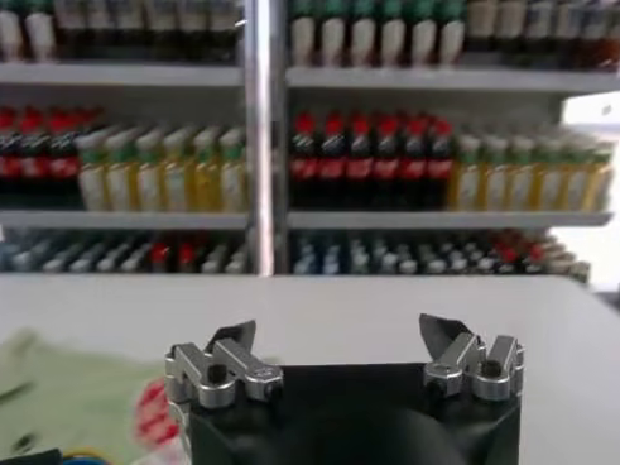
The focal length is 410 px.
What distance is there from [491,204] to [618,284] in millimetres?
1150

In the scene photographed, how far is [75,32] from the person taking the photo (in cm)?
102.1

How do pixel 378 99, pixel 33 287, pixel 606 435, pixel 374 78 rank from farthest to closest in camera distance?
pixel 378 99, pixel 374 78, pixel 33 287, pixel 606 435

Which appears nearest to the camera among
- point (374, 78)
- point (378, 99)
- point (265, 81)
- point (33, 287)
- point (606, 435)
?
point (606, 435)

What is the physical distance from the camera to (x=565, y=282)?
567 mm

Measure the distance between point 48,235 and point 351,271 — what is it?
3.139 feet

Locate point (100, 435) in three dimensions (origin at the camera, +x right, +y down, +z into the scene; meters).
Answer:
(-0.158, 0.153, 0.316)

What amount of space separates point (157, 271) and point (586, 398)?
1.045 m

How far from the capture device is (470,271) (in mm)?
1138

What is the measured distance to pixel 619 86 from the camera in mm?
1015

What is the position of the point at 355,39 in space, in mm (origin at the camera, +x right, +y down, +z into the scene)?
(113, -474, 1013)

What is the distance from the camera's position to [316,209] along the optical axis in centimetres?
111.8

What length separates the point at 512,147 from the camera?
41.59 inches

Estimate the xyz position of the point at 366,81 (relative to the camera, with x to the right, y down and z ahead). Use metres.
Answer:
(0.141, -0.371, 1.012)

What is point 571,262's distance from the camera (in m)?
1.147

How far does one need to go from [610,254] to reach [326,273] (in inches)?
54.68

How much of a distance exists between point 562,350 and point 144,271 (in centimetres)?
106.4

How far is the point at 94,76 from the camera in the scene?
3.334ft

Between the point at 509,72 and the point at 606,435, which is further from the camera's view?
the point at 509,72

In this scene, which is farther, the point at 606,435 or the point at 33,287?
the point at 33,287

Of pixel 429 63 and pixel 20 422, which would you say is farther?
pixel 429 63

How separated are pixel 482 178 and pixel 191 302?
2.809 ft

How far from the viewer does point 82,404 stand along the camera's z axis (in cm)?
34.6
